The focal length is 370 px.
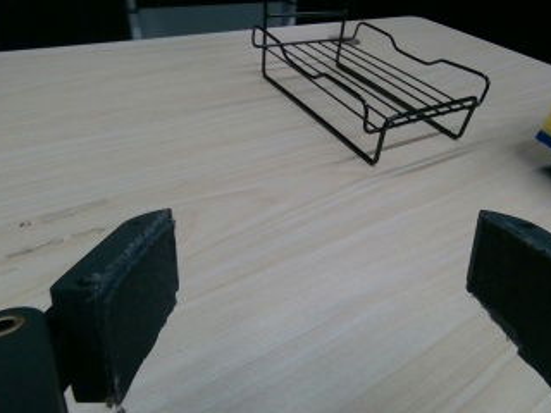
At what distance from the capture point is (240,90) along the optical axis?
1.298 feet

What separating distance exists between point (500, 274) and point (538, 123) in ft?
1.297

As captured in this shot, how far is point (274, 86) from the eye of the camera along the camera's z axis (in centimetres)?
40.9

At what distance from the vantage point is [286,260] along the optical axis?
0.227 metres

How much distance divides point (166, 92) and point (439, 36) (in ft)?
1.540

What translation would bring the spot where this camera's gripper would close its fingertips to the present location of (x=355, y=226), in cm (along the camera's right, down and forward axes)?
(4.0, 0.7, 14.1)

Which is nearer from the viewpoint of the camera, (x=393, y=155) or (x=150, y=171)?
(x=150, y=171)

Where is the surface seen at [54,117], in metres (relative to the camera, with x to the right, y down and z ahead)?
(-0.193, -0.078, 0.331)

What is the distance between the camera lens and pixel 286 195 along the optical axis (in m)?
0.272

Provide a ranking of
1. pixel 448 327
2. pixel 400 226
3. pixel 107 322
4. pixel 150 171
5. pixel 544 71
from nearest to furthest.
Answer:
pixel 107 322
pixel 448 327
pixel 400 226
pixel 150 171
pixel 544 71

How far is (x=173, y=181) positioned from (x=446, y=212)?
20.2 centimetres

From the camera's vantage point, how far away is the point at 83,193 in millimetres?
260

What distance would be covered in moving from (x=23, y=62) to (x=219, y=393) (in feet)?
1.386

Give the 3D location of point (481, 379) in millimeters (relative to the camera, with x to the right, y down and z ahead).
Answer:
(100, 84, 177)

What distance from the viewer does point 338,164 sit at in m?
0.306

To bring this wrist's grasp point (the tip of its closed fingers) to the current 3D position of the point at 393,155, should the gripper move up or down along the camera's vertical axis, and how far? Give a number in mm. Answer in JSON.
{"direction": "up", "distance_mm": 51}

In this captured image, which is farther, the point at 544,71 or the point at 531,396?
the point at 544,71

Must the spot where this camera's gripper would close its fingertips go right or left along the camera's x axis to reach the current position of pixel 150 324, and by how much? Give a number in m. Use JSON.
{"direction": "left", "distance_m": 0.042}

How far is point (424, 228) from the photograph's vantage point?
256 millimetres

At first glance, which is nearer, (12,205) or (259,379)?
(259,379)

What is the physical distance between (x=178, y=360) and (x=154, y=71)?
1.113 ft

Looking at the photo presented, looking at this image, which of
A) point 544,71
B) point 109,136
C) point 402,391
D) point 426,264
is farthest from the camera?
point 544,71

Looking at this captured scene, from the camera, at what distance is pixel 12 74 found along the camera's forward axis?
388 millimetres

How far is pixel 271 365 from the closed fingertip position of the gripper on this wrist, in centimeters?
9.7

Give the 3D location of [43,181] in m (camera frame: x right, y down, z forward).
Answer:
(-0.163, -0.018, 0.267)

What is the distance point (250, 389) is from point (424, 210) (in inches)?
6.94

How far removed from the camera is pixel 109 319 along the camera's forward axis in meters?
0.066
